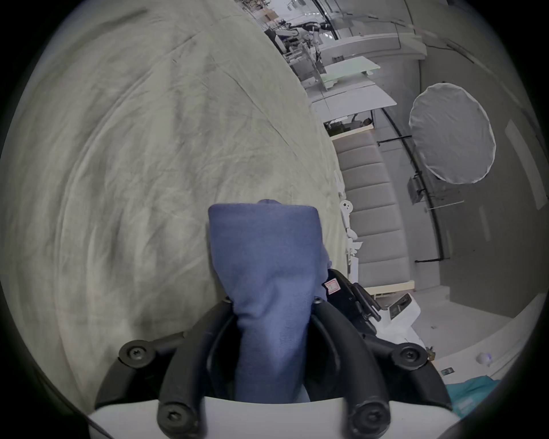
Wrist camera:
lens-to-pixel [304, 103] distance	45.9cm
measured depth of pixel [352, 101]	225.6cm
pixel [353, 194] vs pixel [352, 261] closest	pixel [352, 261]
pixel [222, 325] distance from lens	6.9cm
